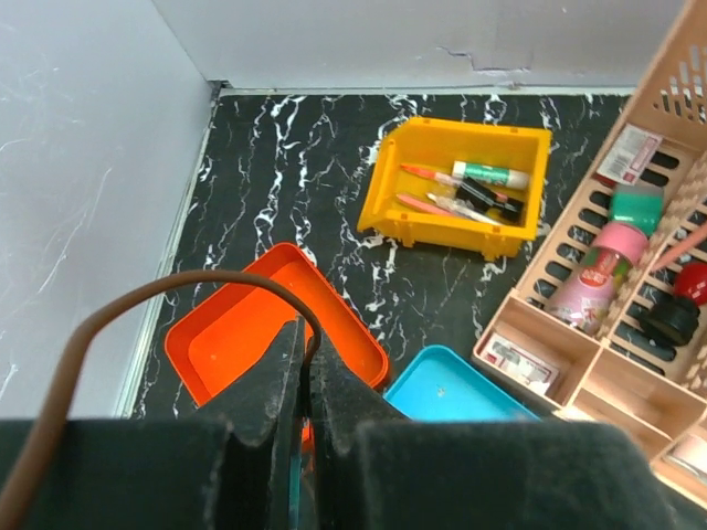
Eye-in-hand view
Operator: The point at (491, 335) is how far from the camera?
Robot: approximately 18.7 inches
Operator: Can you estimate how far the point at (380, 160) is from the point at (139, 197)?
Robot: approximately 11.9 inches
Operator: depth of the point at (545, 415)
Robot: approximately 17.4 inches
